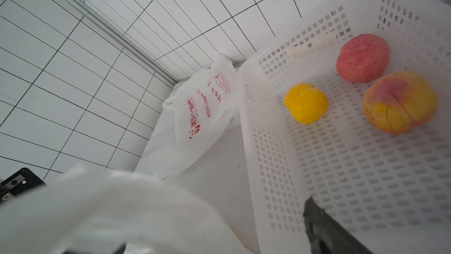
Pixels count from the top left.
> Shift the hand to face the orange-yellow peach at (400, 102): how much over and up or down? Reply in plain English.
The alignment correction needed for the orange-yellow peach at (400, 102) in the end effector's frame is 22.0 centimeters right and 0.5 centimeters up.
